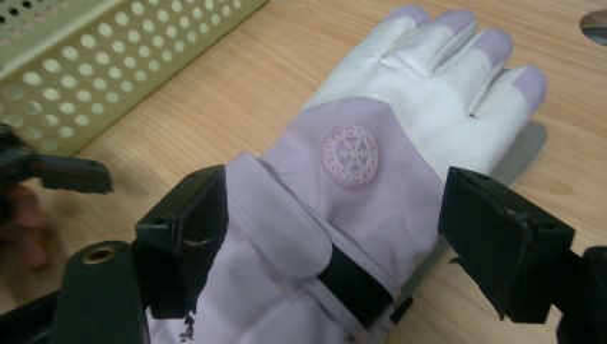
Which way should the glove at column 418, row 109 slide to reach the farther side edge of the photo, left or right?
left
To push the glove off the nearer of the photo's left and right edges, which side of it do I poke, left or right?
left
